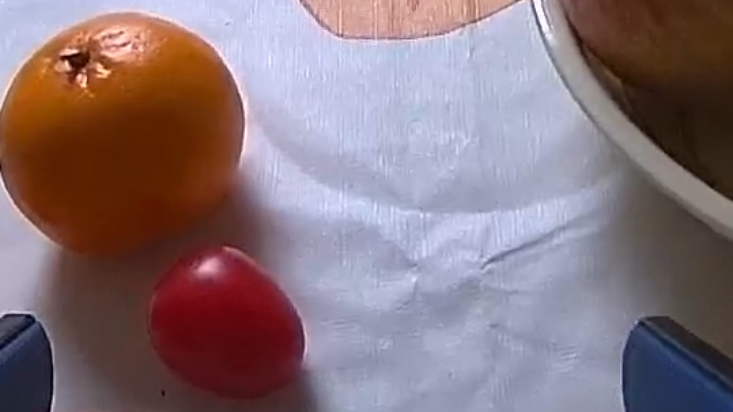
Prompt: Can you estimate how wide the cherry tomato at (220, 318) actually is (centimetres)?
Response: 3.5 cm.

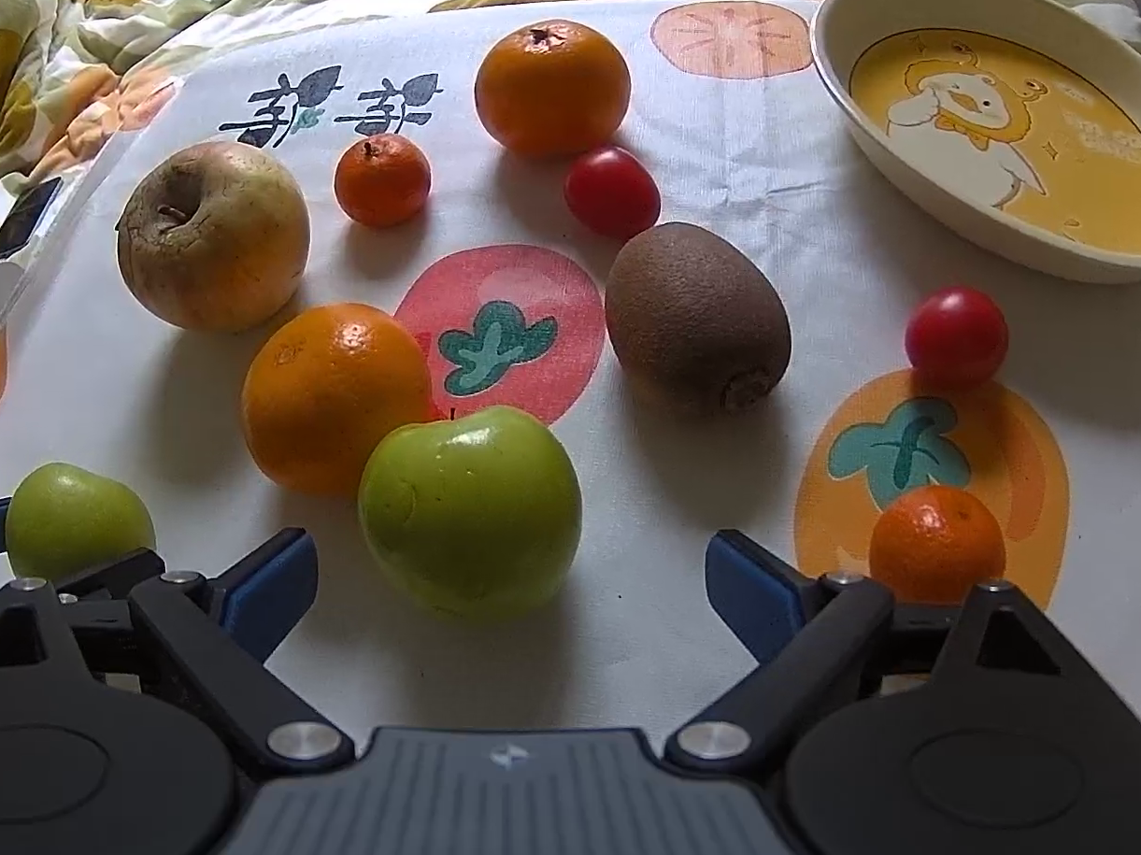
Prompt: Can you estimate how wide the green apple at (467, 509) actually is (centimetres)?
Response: 5.1 cm.

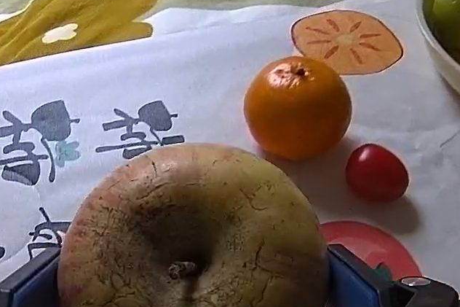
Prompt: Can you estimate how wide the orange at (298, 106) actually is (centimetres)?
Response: 5.9 cm.

